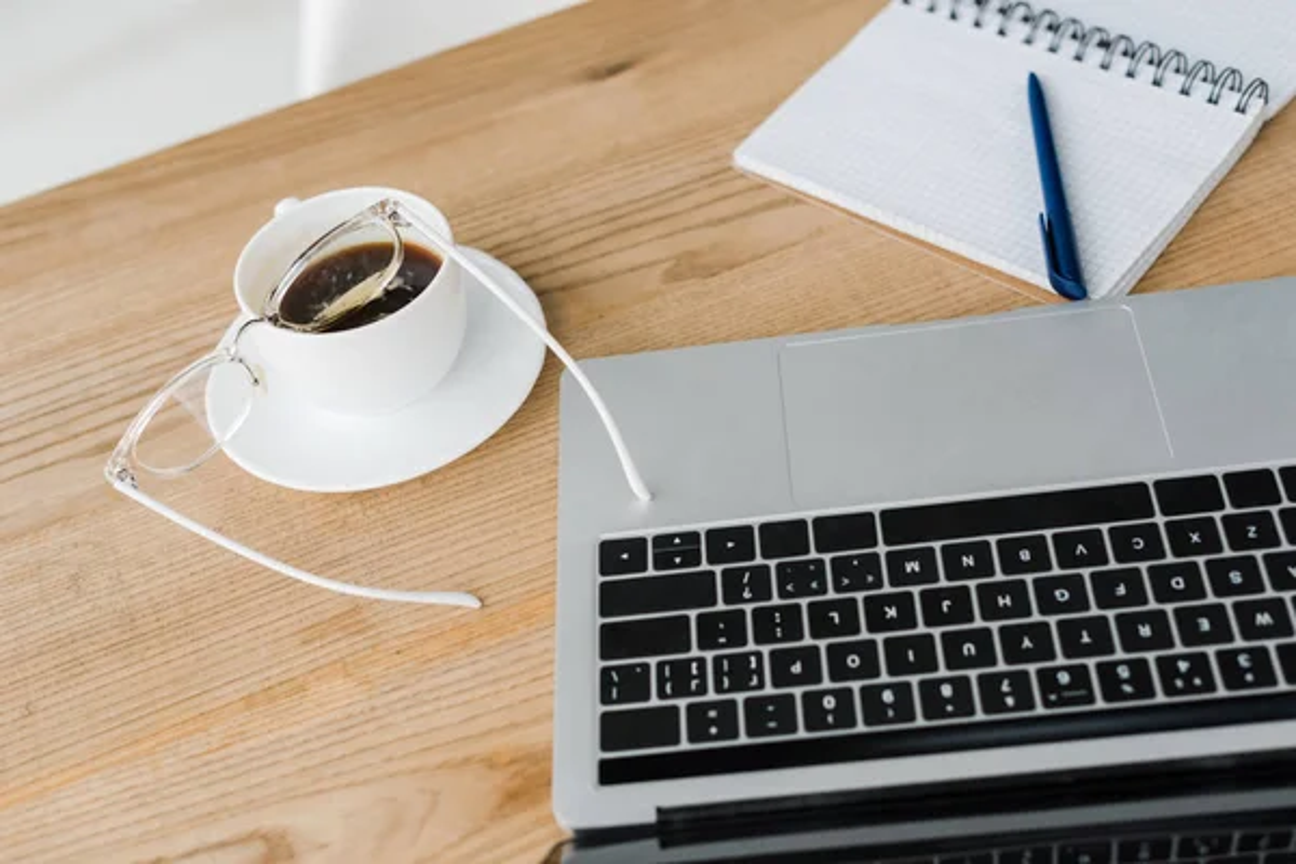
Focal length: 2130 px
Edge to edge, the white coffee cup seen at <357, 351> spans 9 cm.
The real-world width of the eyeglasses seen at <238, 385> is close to 14 cm.
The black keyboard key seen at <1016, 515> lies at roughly 76 cm from the camera.
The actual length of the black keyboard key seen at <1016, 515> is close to 10 cm.
